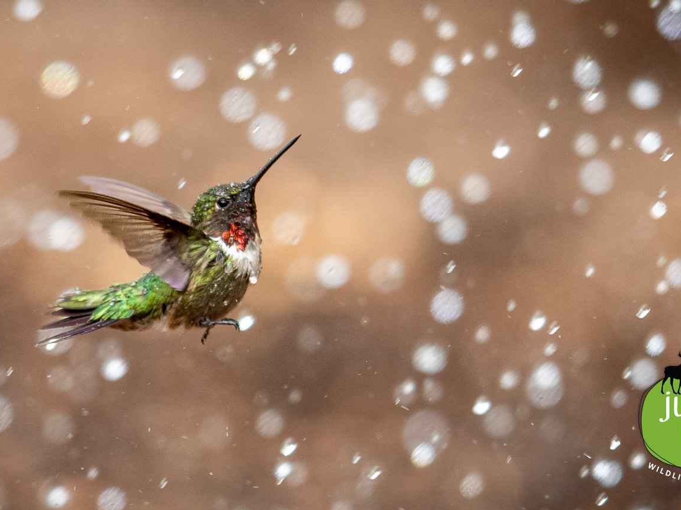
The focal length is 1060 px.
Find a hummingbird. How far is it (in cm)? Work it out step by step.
Position in the image: (171, 257)
Edges: (43, 327), (298, 138)
Size in the image = √((298 - 43)² + (327 - 138)²) = 317 px
Actual size ≈ 8.0 cm
Distance from the camera = focal length × actual size / size in the image = 1060 × 8.0 / 317 = 26.8 cm
